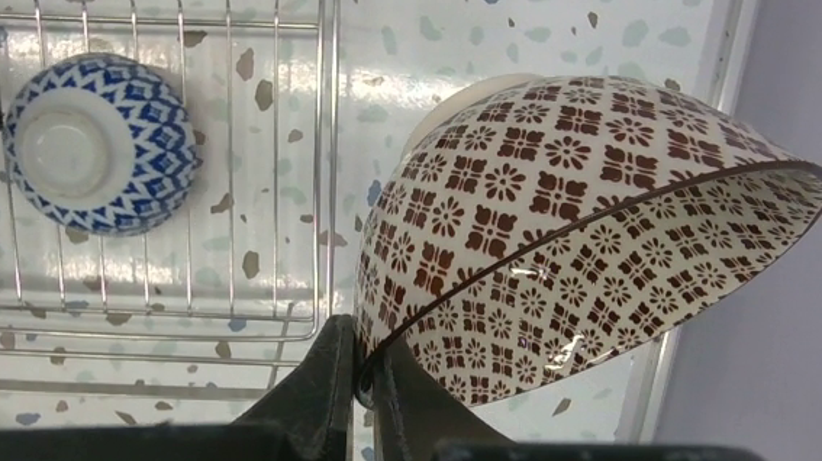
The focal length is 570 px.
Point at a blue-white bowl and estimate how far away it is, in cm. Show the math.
Location: (102, 154)
Edges: (9, 172), (189, 122)
Size in the image = √((189 − 9)² + (172 − 122)²) = 187 px
Actual size ≈ 10.6 cm
Distance from the camera = focal length × actual size / size in the image = 570 × 10.6 / 187 = 32.3 cm
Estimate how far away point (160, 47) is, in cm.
38.2
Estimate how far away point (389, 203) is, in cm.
12.6
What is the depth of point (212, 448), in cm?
3.3
